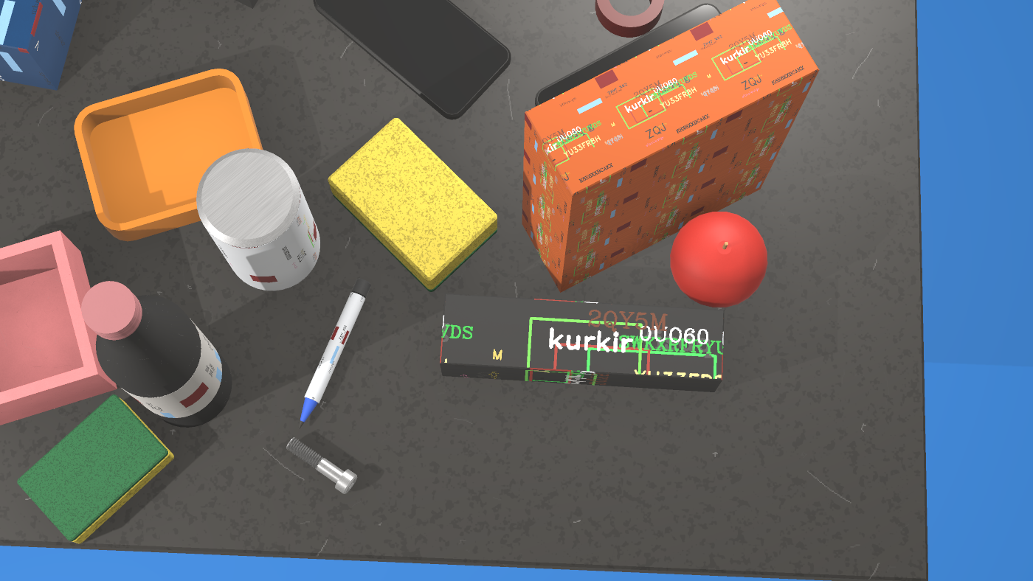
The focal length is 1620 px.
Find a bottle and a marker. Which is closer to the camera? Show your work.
Bottle: pixel (157, 355), depth: about 95.6 cm
Marker: pixel (334, 347), depth: about 111.6 cm
Compare the depths: 95.6 < 111.6
Answer: bottle
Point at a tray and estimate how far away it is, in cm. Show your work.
Pixel: (161, 150)
Edges: (87, 180), (257, 130)
Apparent span = sqrt((257 - 87)^2 + (180 - 130)^2) = 177 px
Physical span: about 12.3 cm
Depth = focal length * physical span / apparent span = 1620 * 12.3 / 177 = 112.6 cm
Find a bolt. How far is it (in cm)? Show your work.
Pixel: (323, 466)
Edges: (288, 443), (352, 485)
Apparent span = sqrt((352 - 288)^2 + (485 - 443)^2) = 77 px
Physical span: about 5.3 cm
Depth = focal length * physical span / apparent span = 1620 * 5.3 / 77 = 111.5 cm
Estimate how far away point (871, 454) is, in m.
1.111
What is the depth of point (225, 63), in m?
1.178
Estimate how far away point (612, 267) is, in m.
1.142
